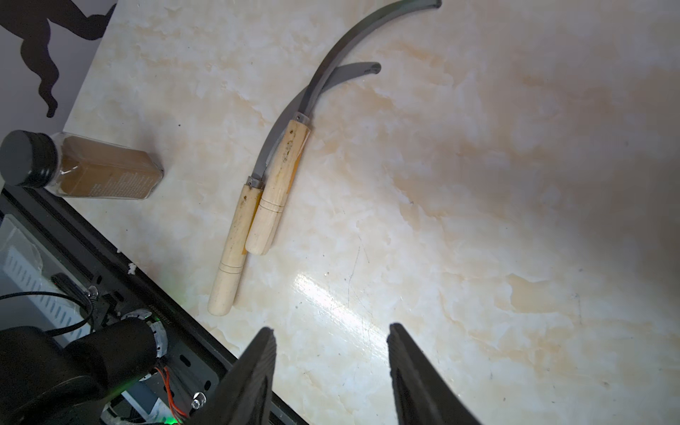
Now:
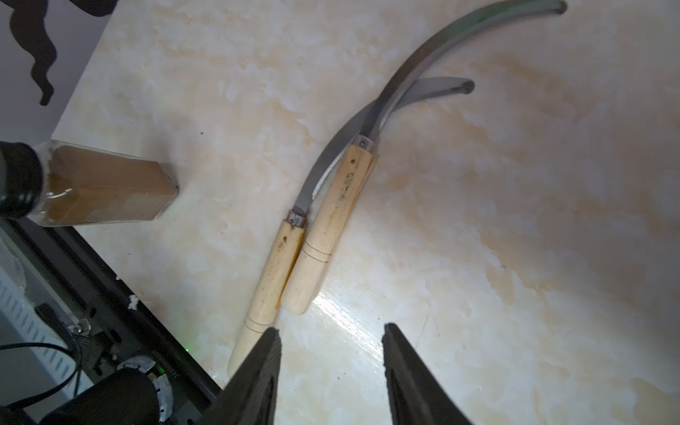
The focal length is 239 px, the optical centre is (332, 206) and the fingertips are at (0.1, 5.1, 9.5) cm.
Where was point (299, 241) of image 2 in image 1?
[257, 198]
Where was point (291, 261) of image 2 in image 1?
[252, 215]
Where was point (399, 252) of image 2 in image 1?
[335, 201]
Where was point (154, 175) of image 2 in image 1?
[143, 161]
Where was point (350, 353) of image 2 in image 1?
[303, 286]
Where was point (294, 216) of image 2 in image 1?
[252, 180]
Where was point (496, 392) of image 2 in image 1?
[413, 300]
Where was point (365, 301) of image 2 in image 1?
[312, 243]
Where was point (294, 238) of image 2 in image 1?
[252, 197]
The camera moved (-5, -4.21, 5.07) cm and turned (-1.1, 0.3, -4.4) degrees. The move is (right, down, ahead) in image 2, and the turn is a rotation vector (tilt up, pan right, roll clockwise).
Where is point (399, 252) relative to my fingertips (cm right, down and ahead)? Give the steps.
Match in image 1: (335, 201)
Lens distortion: small
Without the rotation = (335, 201) rotated by (1.1, -0.3, 4.4) degrees = (334, 197)
Shift in x = 334 - 399 = -65 px
Pixels from centre = 334 - 332 = 2 px
Depth = (focal length · move right - pixels from centre · move ahead) / shift = (239 · (-5) - 2 · 5.07) / (-65) = (-1195 - 10.14) / (-65) = -1205.14 / (-65) = 18.5 cm
Right of the camera ≈ 5.2 cm
Down from the camera ≈ 3.3 cm
Offset = (right, down, depth) - fingertips = (5.2, 3.3, 18.5) - (0.1, 5.1, 9.5) = (5.1, -1.8, 9.0) cm
If I closed now, would that point be between the fingertips? no
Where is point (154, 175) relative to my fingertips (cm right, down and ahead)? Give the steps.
Match in image 1: (143, 161)
Lens distortion: small, but non-square pixels can throw off triangulation
Estimated depth ≈ 21.0 cm
Right of the camera = (x - centre x) · depth / focal length = (154 - 332) · 21.0 / 239 = -15.6 cm
Down from the camera = (y - centre y) · depth / focal length = (175 - 206) · 21.0 / 239 = -2.7 cm
Offset = (right, down, depth) - fingertips = (-15.6, -2.7, 21.0) - (0.1, 5.1, 9.5) = (-15.7, -7.8, 11.5) cm
If I closed now, would that point be between the fingertips? no
